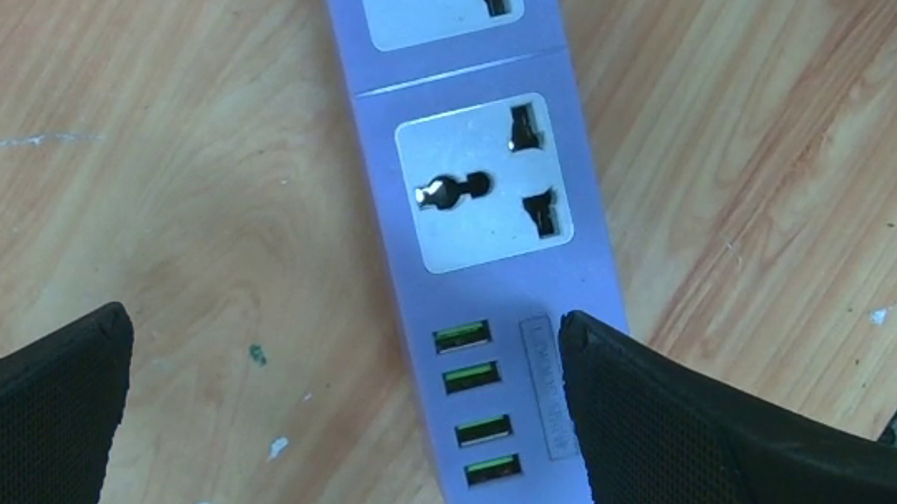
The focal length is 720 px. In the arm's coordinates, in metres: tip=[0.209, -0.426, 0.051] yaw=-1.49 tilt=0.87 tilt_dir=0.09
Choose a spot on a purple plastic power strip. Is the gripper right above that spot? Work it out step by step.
Purple plastic power strip: pixel (443, 0)
Going straight down, the gripper lands at: (344, 302)
Gap right in the image ≈ 0.021 m
Gap up in the image ≈ 0.069 m
Image right, in the arm's axes = (cos(yaw), sin(yaw)) = (cos(-1.49), sin(-1.49)) = (0.081, -0.997)
Image up, in the arm's axes = (-sin(yaw), cos(yaw)) = (0.997, 0.081)
Move = gap right · image right + gap up · image up = 0.021 · (0.081, -0.997) + 0.069 · (0.997, 0.081) = (0.070, -0.015) m
Goal = tip + move = (0.209, -0.426) + (0.070, -0.015) = (0.279, -0.441) m
Distance to move = √(0.070² + (-0.015)²) = 0.072 m
Lined up (within 0.02 m)? 0.072 ≥ 0.02, so no
